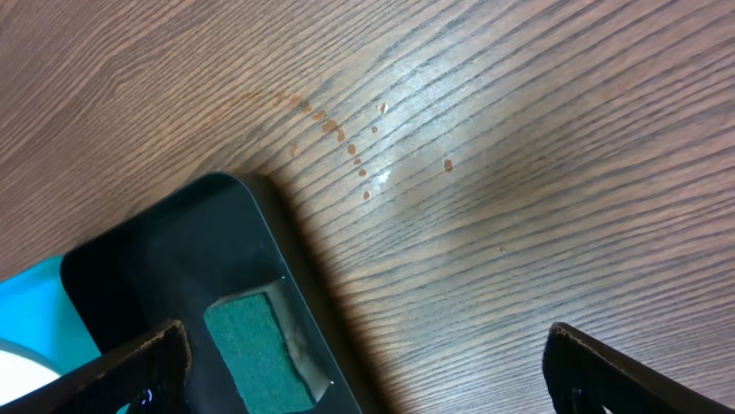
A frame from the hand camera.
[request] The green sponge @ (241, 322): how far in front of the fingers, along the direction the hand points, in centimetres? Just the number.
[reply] 12.9
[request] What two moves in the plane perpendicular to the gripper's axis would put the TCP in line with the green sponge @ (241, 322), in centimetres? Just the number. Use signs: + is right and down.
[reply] (-8.6, 11.1)
